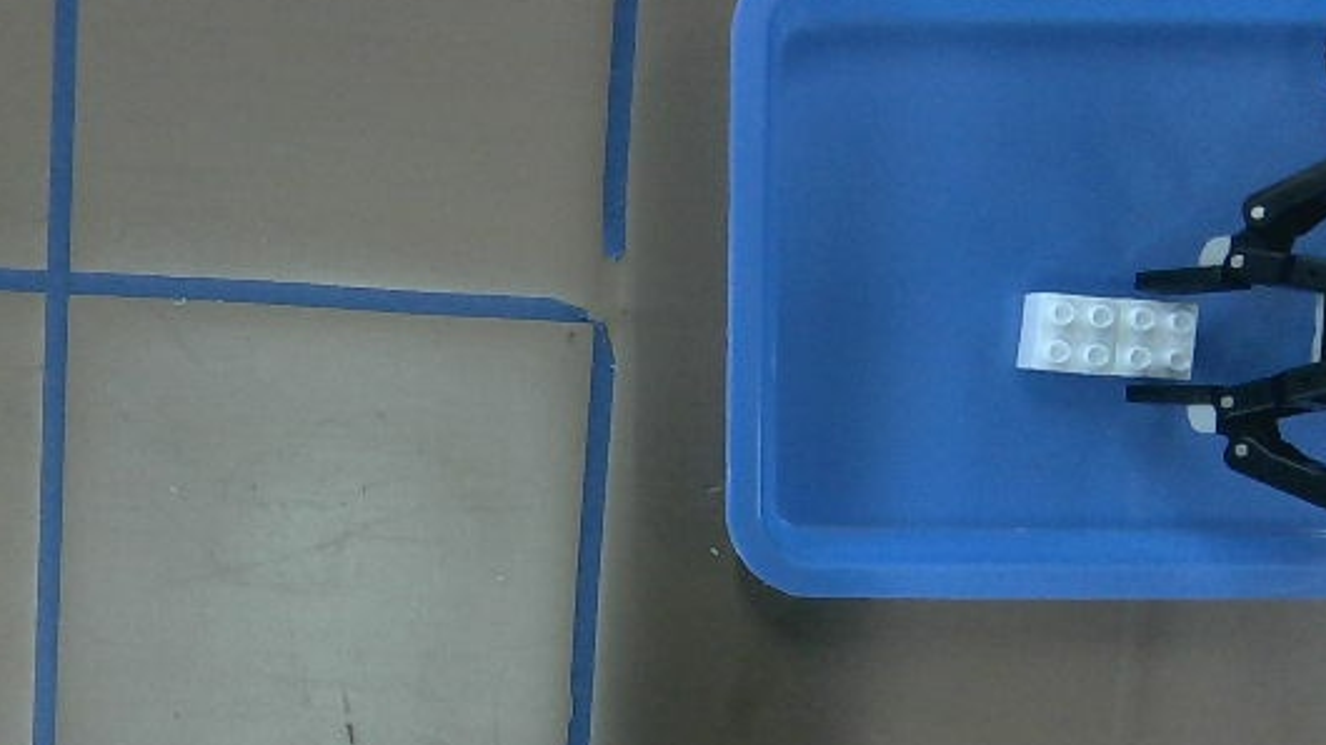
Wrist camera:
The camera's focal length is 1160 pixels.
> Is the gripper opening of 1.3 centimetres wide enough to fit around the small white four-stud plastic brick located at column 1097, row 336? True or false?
false
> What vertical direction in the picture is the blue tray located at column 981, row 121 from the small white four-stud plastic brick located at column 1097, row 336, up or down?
up
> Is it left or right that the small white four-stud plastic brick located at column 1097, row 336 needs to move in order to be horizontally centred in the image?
left
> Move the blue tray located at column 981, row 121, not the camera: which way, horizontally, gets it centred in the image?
left
